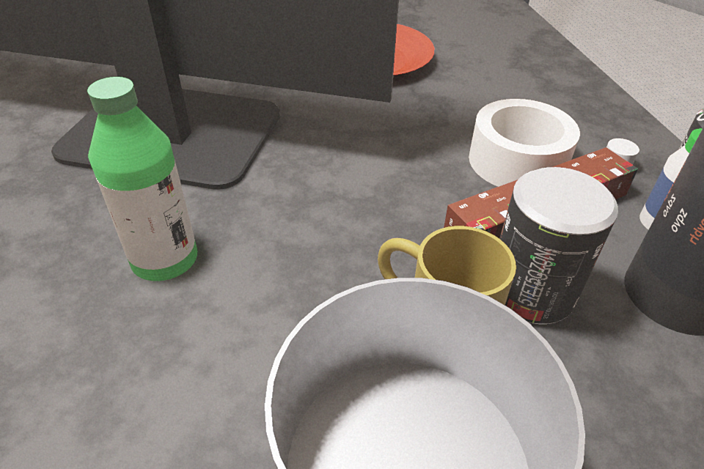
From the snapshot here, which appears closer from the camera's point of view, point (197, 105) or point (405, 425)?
point (405, 425)

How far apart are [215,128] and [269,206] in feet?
0.474

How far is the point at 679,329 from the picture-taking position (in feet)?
1.472

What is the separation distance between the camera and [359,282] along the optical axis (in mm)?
484

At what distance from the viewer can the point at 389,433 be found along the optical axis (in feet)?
1.248

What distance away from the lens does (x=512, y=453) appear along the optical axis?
0.371 metres

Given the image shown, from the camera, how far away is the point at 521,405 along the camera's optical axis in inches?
14.38

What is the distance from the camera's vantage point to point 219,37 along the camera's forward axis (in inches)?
21.32

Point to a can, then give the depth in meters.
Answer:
(554, 239), 0.387 meters

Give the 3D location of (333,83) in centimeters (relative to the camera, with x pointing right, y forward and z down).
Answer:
(-1.8, 54.7, -15.0)

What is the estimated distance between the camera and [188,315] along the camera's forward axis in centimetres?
45.5

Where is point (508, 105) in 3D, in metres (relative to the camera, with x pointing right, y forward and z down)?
(0.173, 0.611, -0.143)

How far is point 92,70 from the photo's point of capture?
75.1cm

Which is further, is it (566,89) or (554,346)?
(566,89)

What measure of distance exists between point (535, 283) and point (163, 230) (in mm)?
296

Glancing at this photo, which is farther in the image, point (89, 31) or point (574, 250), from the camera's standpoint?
point (89, 31)

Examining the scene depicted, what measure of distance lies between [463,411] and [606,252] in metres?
0.227

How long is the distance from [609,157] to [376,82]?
250 millimetres
